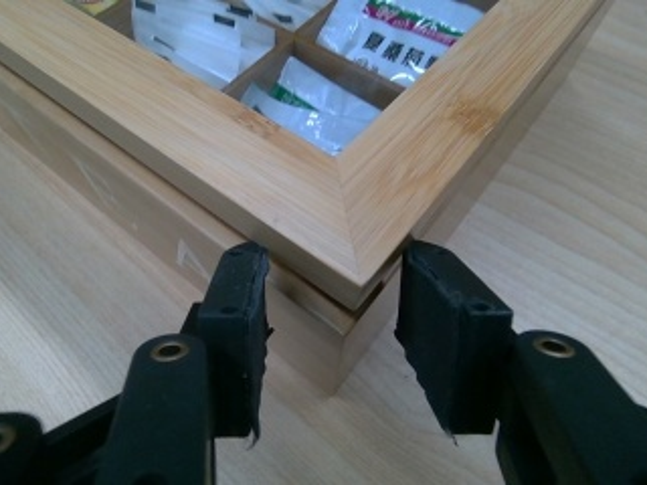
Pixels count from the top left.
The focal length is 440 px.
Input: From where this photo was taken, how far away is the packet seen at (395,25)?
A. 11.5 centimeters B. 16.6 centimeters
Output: B
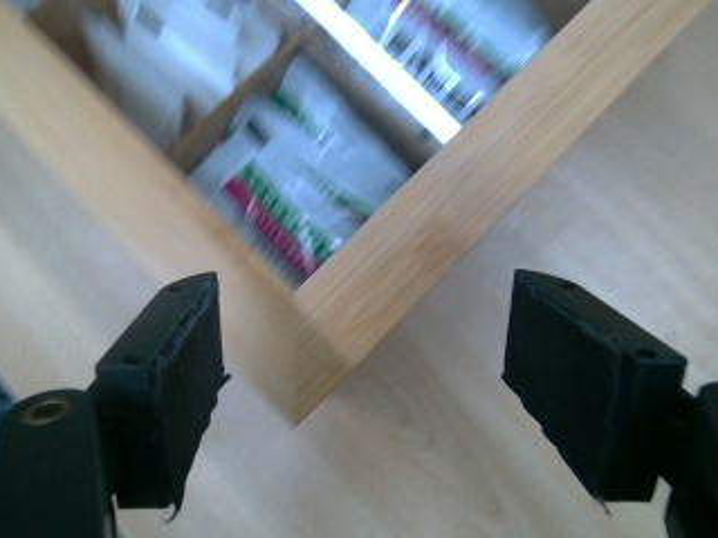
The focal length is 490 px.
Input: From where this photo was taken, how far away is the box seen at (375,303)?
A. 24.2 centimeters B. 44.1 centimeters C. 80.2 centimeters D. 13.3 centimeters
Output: D
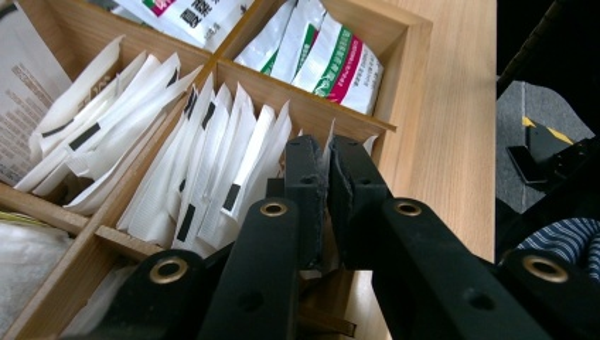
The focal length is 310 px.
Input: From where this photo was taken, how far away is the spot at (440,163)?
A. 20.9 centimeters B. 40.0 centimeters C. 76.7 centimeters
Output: A
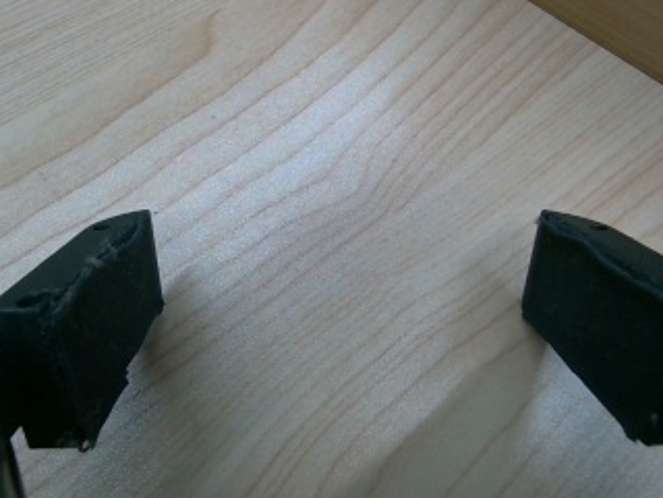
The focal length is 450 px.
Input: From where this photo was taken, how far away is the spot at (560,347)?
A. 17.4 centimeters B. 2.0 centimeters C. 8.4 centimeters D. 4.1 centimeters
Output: C
